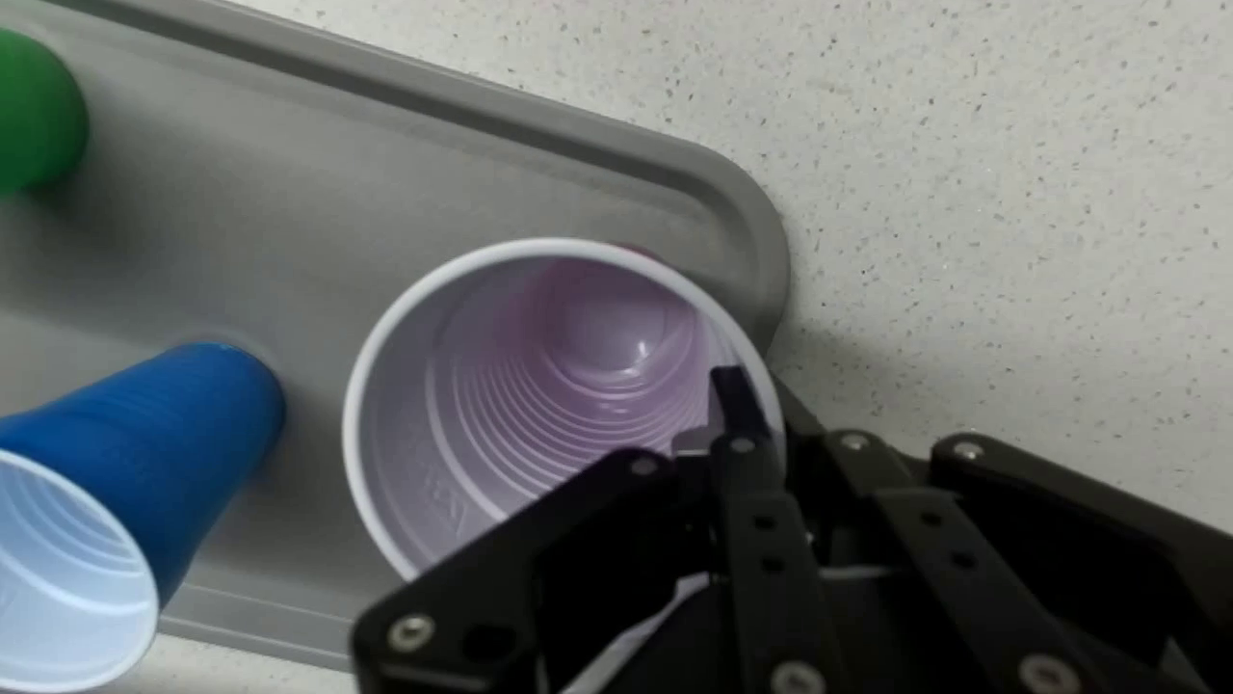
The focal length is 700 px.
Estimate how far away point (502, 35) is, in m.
0.264
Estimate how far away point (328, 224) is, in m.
0.289
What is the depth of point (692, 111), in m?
0.274
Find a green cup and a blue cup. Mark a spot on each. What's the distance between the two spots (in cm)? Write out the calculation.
Green cup: at (39, 111), depth ≈ 24.9 cm
Blue cup: at (184, 425), depth ≈ 25.0 cm
Gap in the image plane ≈ 12.3 cm
Depth gap = 25.0 - 24.9 = 0.1 cm
Straight-line distance = √(gap in the image plane² + depth gap²) = √(12.3² + 0.1²) = 12.3 cm
